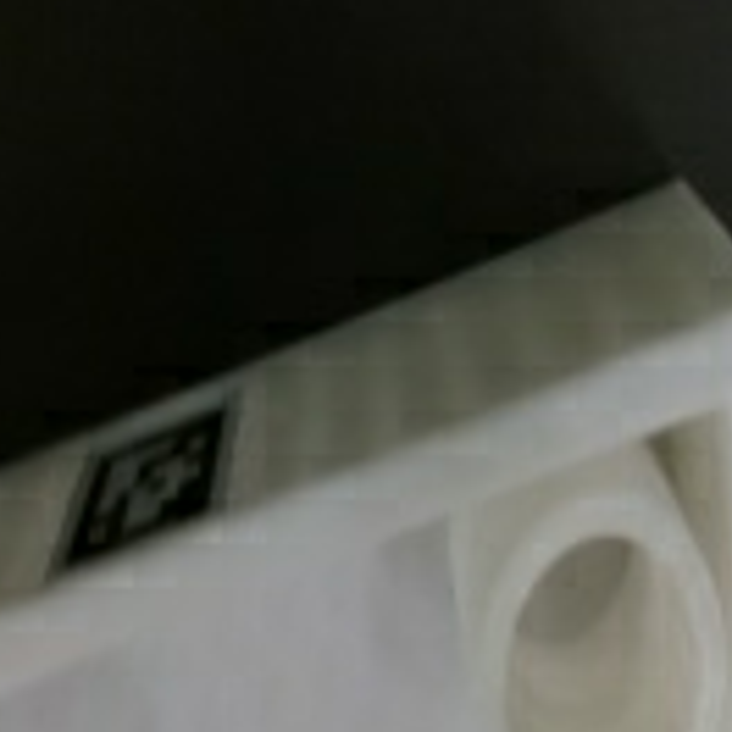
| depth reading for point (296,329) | 14 cm |
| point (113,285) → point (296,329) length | 3 cm |
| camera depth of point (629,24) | 13 cm |
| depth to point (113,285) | 14 cm |
